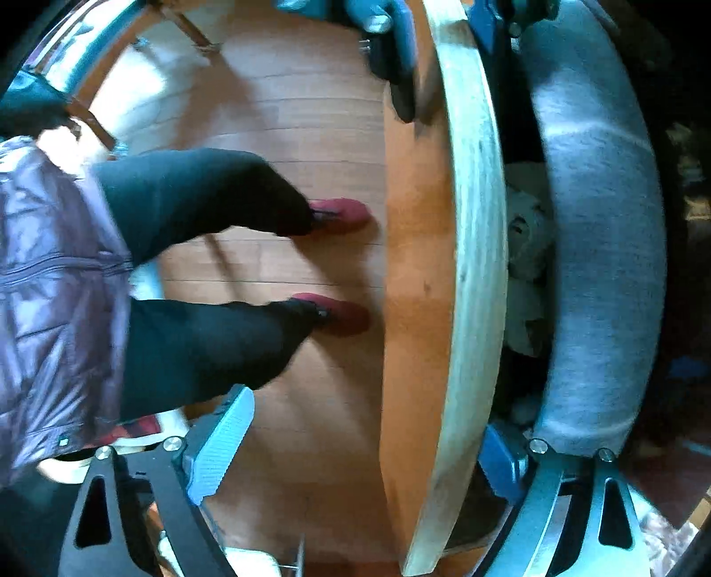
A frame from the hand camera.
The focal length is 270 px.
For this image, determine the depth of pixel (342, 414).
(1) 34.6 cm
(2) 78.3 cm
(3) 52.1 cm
2
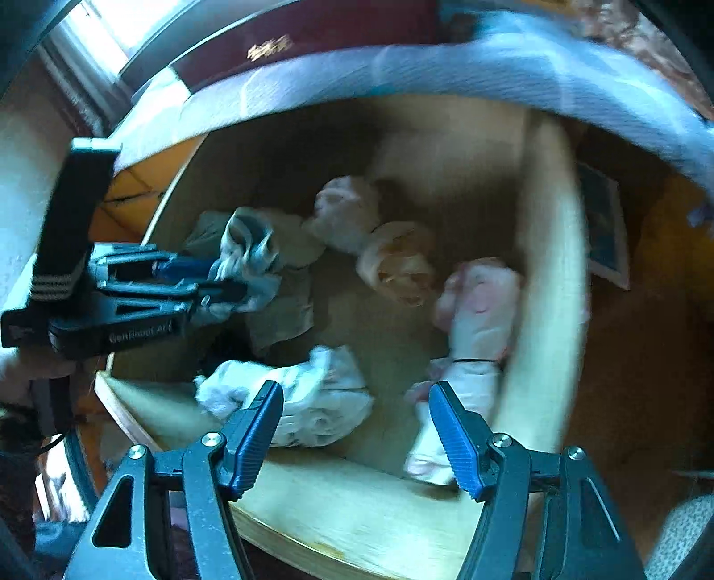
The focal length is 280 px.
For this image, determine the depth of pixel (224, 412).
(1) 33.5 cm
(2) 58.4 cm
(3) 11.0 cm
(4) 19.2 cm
4
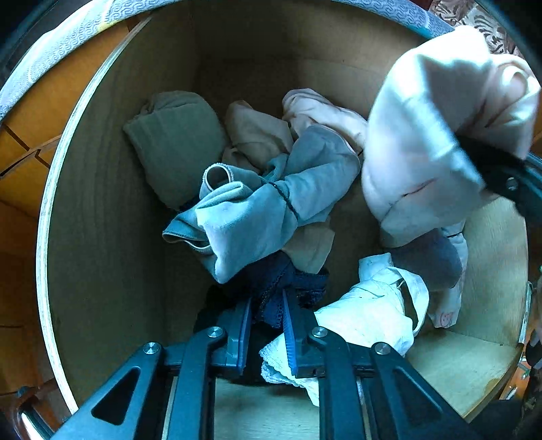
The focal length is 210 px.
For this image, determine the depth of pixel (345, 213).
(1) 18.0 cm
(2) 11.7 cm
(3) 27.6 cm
1
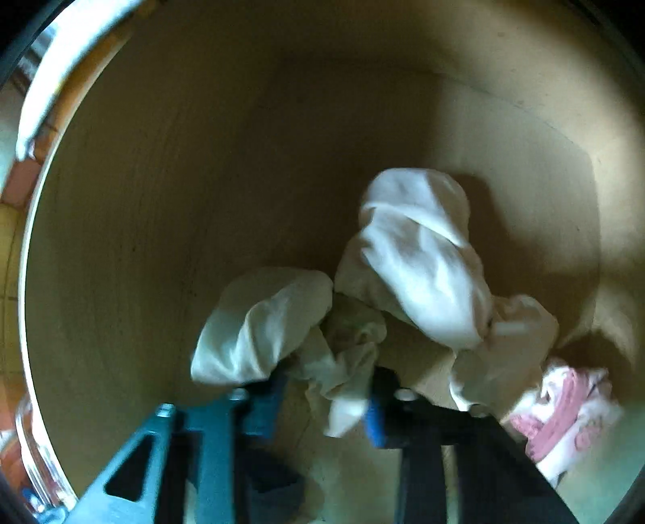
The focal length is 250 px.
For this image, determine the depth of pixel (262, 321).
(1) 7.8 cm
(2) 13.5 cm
1
